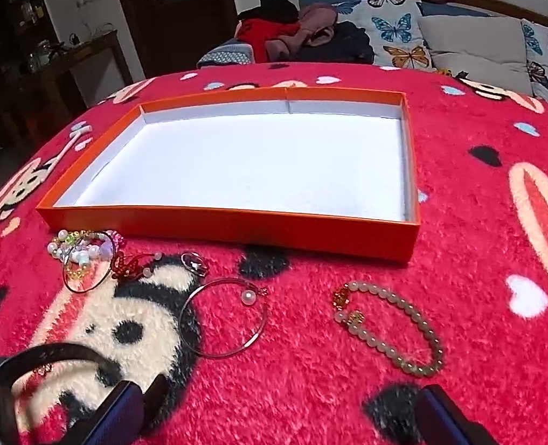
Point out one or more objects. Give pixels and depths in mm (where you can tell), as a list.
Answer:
- red ornament (128, 265): 181 mm
- pearl (222, 319): 152 mm
- small ring (195, 263)
- pale bead bracelet (389, 330)
- watch band (7, 395)

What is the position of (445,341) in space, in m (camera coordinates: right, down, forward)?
(0.079, 0.051, 0.129)

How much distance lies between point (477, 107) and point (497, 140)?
0.243ft

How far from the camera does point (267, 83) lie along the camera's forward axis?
39.0cm

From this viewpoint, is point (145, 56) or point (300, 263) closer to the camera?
point (300, 263)

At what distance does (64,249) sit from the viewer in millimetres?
205

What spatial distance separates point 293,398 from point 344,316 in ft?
0.151

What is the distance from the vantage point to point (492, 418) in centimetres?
9.7

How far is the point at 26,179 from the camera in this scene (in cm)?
35.4

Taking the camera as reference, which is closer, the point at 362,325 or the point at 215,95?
the point at 362,325

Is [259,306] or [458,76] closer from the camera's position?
[259,306]

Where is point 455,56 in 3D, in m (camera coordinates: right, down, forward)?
(0.775, -0.774, 1.178)

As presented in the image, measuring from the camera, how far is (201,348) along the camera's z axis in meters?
0.142

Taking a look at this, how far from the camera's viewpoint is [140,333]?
0.153m

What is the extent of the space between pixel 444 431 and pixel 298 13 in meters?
1.563

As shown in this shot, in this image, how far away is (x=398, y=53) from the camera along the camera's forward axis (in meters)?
1.253

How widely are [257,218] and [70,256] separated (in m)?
0.143

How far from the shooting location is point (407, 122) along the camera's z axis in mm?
227
